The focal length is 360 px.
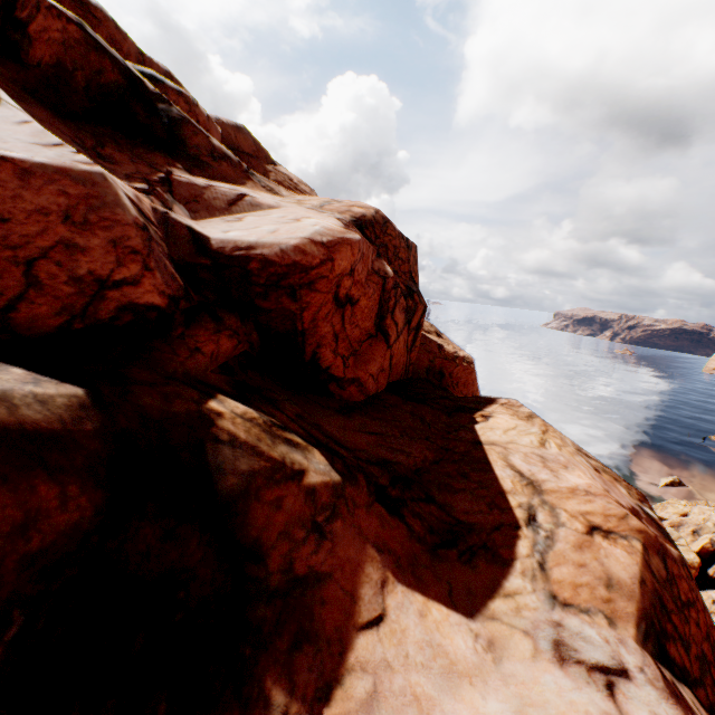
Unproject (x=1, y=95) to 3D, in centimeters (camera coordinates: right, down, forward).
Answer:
(-910, -670, 914)

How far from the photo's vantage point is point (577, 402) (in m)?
72.7

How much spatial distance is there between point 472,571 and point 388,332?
8930 millimetres

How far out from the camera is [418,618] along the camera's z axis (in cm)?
646

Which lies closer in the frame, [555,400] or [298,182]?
[298,182]

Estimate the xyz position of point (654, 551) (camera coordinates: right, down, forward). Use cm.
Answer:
(688, 450, 830)

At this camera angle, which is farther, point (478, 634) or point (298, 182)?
point (298, 182)

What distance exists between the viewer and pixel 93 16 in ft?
55.1

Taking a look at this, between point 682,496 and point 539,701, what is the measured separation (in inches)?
1937

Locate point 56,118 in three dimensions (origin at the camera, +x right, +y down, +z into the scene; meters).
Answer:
(-9.33, -7.39, 11.08)

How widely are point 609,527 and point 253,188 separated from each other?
17531mm

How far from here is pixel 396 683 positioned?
552 cm

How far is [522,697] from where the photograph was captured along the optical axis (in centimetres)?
569

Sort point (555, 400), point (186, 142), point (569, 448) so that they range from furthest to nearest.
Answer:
point (555, 400) > point (186, 142) > point (569, 448)

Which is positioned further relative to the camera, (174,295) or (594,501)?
(594,501)

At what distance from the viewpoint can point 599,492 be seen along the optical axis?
9.39 meters

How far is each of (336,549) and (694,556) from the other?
33.1m

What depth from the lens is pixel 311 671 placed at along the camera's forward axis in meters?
5.37

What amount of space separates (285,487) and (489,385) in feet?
258

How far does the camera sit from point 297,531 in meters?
6.59

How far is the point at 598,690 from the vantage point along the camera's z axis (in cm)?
590

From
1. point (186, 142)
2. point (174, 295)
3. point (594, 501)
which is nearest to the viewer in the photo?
point (174, 295)

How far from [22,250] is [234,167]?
38.4 ft
